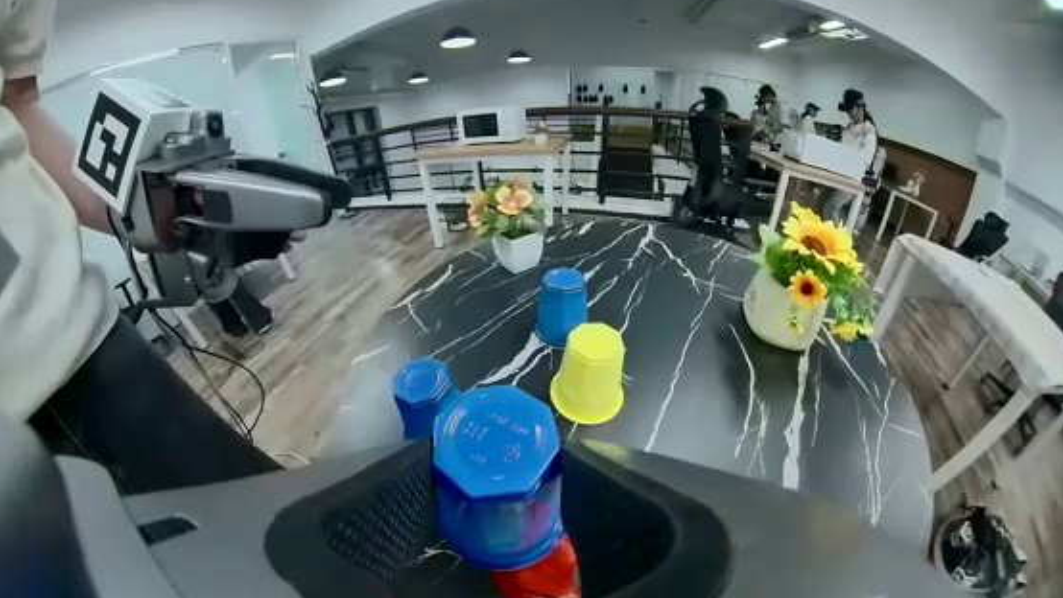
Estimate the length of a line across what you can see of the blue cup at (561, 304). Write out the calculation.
Real size ≈ 9.2 cm
Endpoints: (561, 269), (561, 345)
Apparent size = 345 - 269 = 76 px
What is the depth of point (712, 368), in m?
0.291
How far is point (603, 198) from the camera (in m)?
2.845
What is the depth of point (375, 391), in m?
0.317
